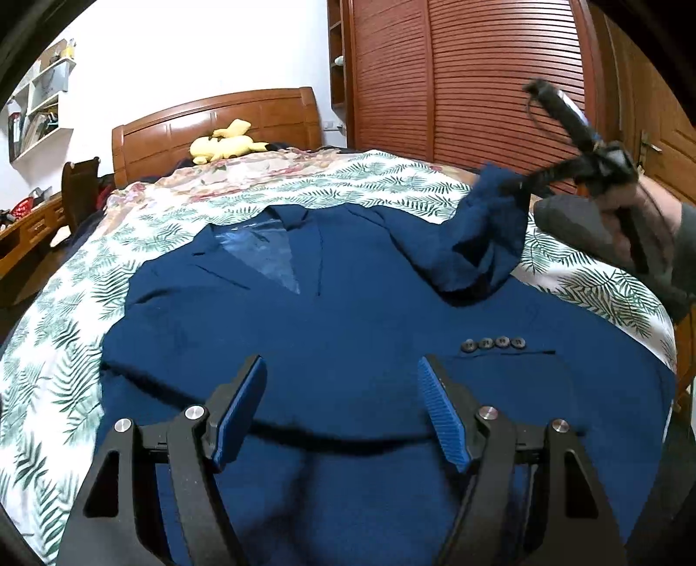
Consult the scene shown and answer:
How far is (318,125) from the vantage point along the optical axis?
5.189 ft

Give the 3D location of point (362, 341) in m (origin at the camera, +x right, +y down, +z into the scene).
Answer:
(0.015, 0.036, 0.208)

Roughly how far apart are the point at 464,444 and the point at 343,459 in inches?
3.41

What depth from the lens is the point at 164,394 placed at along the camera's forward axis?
0.163 m

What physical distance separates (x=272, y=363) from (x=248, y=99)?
1782 mm

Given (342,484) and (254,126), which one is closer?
(342,484)

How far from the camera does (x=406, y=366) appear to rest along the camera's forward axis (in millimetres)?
181

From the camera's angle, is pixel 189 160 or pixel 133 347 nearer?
pixel 133 347

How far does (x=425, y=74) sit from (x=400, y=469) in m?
1.257

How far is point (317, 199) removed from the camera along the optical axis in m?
0.606

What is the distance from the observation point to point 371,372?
0.585 feet

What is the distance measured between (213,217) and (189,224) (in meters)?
0.059

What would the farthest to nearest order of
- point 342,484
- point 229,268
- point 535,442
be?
point 229,268 → point 342,484 → point 535,442

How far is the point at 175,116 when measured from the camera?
1131mm

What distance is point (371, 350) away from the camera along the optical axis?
7.83 inches

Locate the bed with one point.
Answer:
(61, 314)

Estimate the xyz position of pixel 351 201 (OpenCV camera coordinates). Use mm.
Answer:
(20, -209, 577)

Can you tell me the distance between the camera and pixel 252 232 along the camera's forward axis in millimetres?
436
